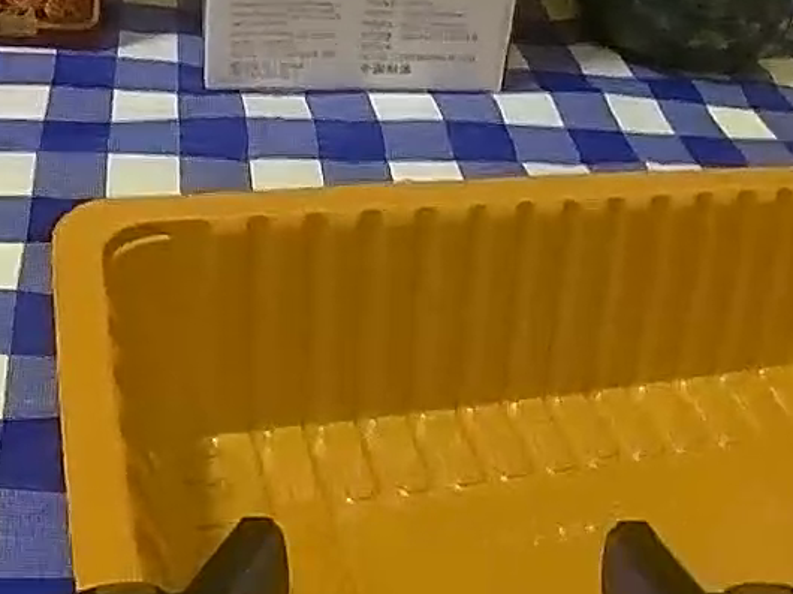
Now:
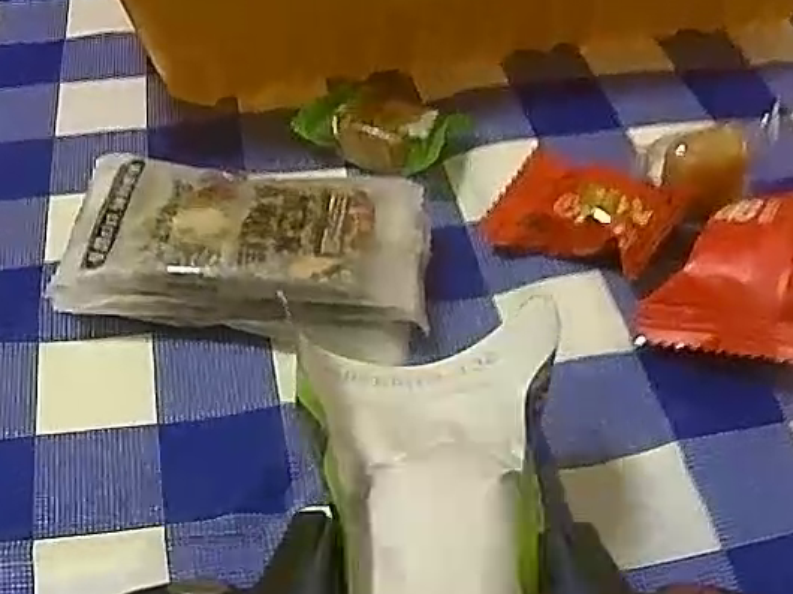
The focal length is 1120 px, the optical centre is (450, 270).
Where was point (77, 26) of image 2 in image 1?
out of view
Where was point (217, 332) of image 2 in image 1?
out of view
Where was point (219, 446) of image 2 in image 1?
out of view
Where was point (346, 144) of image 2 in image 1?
out of view
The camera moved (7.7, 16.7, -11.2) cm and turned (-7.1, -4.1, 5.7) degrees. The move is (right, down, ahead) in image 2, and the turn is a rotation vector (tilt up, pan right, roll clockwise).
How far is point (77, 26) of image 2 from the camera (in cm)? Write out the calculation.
Match in image 1: out of view, so can't triangulate
Depth by eye ~ 35.7 cm
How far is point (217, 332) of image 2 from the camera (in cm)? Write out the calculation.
Match in image 1: out of view, so can't triangulate
Depth by eye ~ 25.9 cm
